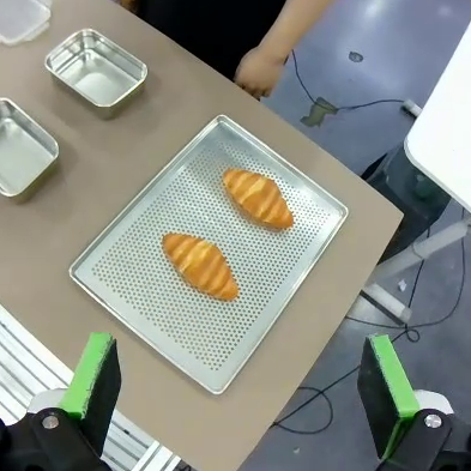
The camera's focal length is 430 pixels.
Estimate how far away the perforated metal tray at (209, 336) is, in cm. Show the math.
Actual size ≈ 30.9 cm
Opposite edges: (139, 193), (285, 305)
Size in pixels = sqrt((285 - 139)^2 + (305 - 193)^2) = 184 px
Depth = focal length * actual size / size in pixels = 430 * 30.9 / 184 = 72.2 cm
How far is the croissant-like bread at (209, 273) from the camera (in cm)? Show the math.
Actual size ≈ 13.2 cm
Opposite edges: (177, 234), (230, 299)
Size in pixels = sqrt((230 - 177)^2 + (299 - 234)^2) = 84 px
Depth = focal length * actual size / size in pixels = 430 * 13.2 / 84 = 67.6 cm
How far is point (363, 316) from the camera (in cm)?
165.4
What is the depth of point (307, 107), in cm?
199.4
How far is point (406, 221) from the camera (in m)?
1.453
